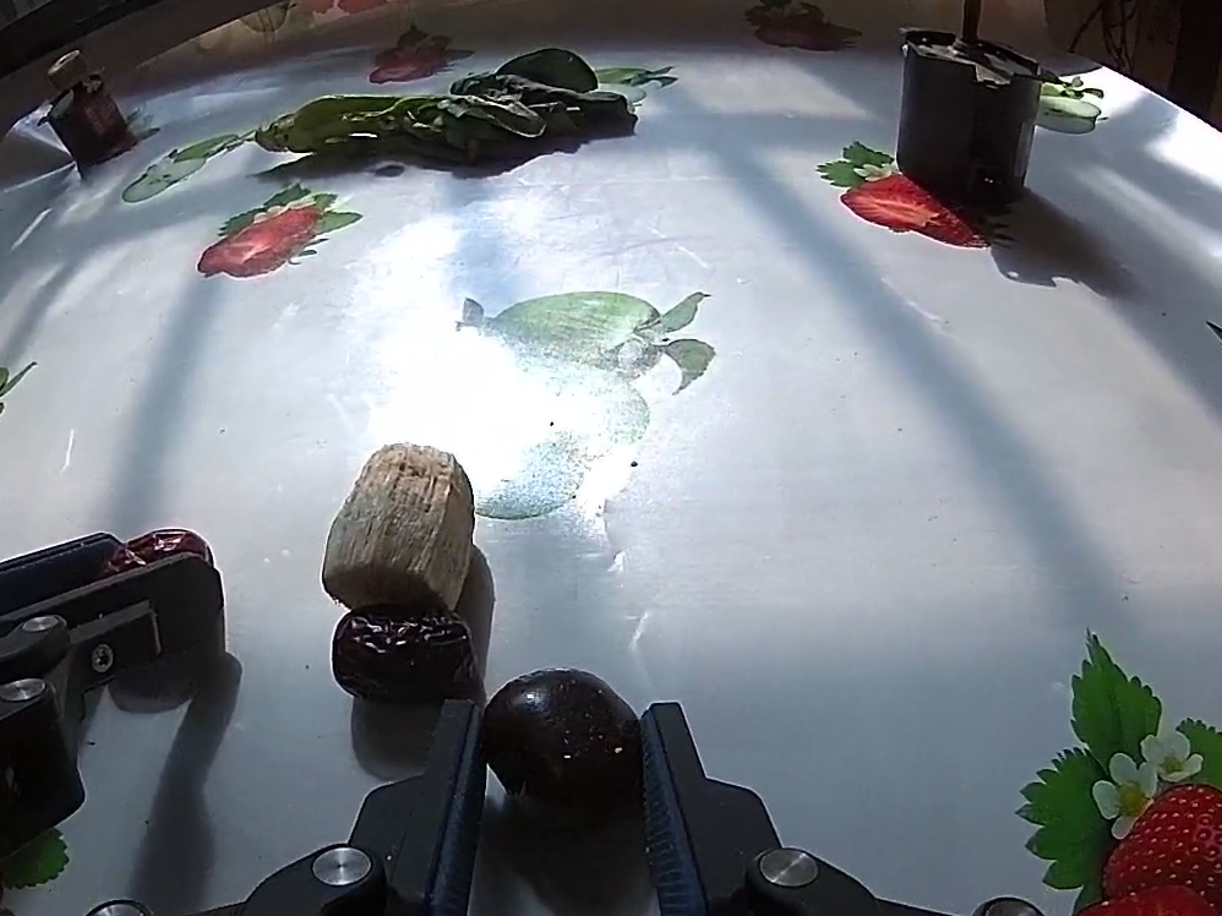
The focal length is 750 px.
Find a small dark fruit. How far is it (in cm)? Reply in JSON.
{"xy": [561, 740], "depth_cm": 11.3}
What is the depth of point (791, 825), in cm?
11.5
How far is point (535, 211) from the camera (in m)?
0.264
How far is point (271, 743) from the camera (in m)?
0.138
